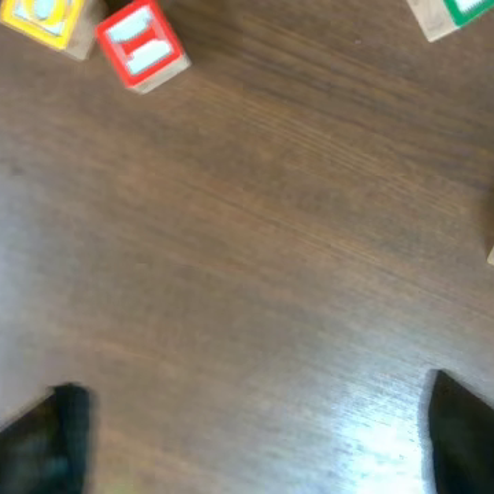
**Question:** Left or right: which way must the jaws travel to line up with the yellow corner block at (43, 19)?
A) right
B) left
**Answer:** B)

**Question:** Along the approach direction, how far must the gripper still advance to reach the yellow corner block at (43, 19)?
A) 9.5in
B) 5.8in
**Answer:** B)

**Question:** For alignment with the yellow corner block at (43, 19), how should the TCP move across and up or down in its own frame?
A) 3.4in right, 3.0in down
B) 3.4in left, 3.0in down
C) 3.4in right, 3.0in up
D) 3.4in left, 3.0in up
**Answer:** D)

